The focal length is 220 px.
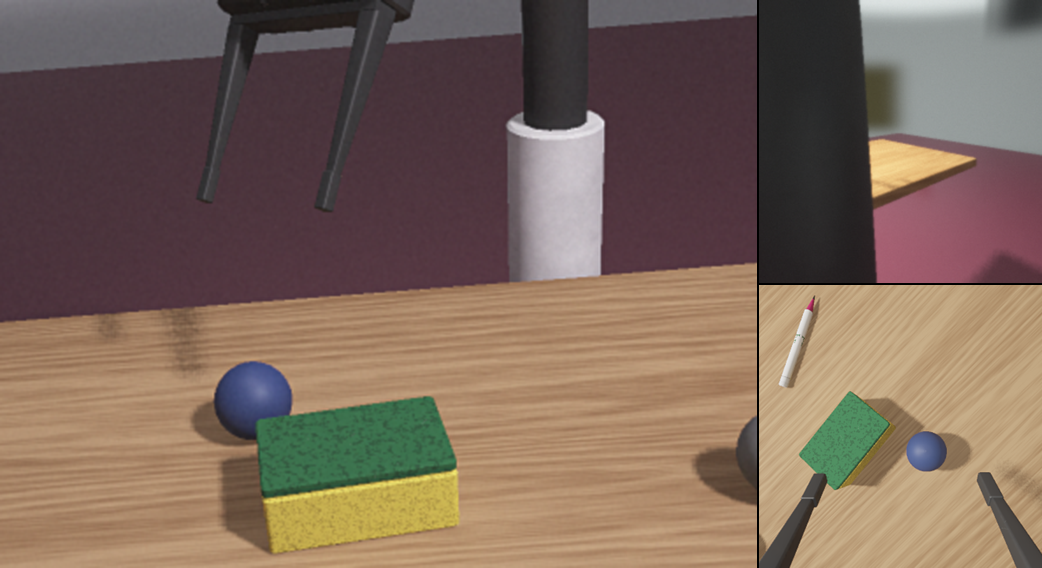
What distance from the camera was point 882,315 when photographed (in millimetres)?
285

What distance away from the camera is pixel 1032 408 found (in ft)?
0.79

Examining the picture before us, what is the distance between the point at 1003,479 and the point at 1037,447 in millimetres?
50

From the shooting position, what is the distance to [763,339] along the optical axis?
312 mm

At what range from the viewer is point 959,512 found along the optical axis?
24.1 cm

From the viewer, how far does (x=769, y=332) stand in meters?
0.31

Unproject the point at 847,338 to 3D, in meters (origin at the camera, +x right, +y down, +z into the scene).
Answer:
(-0.070, -0.116, 0.290)

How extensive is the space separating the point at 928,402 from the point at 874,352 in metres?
0.10

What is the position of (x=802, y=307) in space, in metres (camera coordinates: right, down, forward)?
(-0.136, -0.167, 0.307)

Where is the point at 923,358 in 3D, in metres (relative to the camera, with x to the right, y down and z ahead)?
(0.029, -0.083, 0.269)

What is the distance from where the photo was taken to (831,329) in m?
0.29

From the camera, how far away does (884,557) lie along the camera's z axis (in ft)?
0.82

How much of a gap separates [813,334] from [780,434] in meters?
0.14

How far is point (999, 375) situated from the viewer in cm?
25.1

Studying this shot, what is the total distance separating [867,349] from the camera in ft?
0.93
